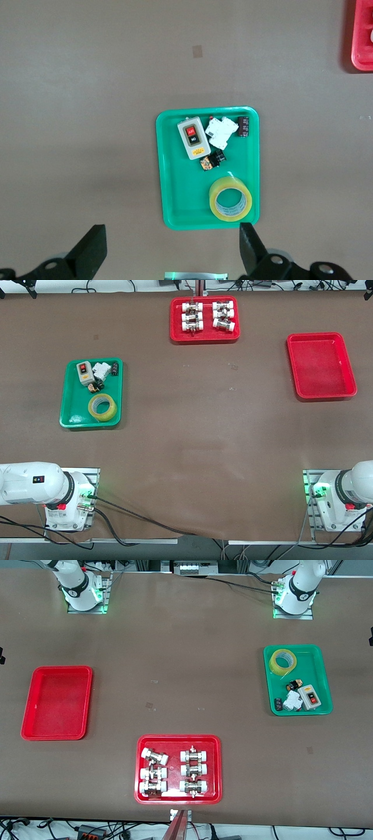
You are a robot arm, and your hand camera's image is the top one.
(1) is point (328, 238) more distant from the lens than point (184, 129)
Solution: Yes.
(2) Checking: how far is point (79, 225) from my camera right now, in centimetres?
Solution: 66.4 centimetres.
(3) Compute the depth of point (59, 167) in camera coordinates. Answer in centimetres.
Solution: 63.3 centimetres.
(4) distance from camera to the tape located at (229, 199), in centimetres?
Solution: 64.1 centimetres.
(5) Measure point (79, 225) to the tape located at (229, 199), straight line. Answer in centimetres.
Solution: 45.0 centimetres.
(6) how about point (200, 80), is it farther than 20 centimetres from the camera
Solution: Yes.
